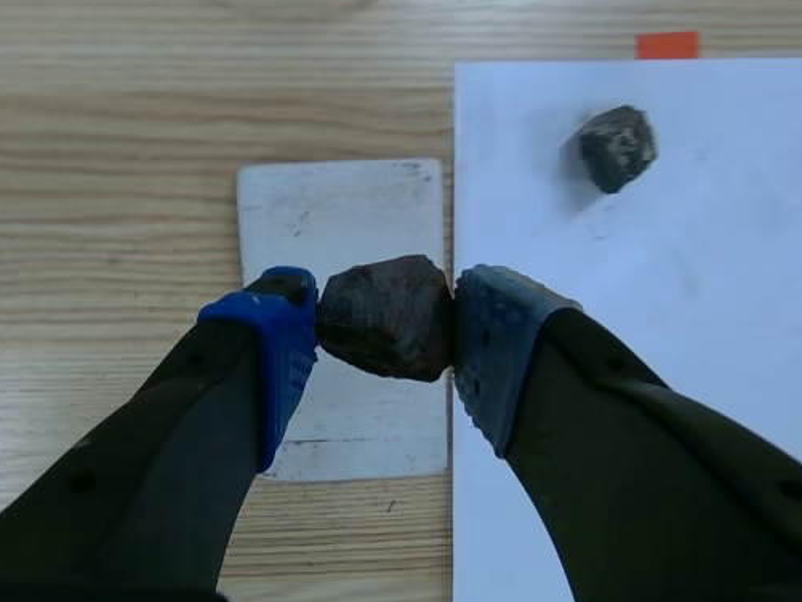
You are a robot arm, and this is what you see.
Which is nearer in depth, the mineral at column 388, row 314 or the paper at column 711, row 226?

mineral

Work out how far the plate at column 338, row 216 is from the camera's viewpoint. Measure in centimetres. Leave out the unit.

19.2

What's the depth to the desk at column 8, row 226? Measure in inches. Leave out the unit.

8.0

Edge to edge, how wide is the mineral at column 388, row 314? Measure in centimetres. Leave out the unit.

3.0

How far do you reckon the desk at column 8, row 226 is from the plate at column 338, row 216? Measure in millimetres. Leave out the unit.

107

